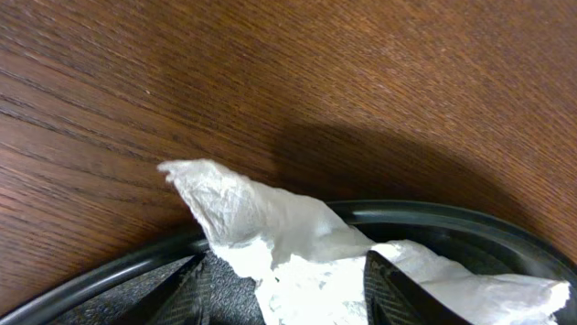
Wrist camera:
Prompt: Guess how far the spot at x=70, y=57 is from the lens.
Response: 89 mm

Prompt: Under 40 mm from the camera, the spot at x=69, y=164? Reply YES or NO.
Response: NO

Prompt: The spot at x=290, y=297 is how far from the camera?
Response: 108 mm

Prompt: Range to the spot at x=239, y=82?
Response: 102 mm

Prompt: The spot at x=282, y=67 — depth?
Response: 104 mm

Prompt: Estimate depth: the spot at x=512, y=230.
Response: 117 mm

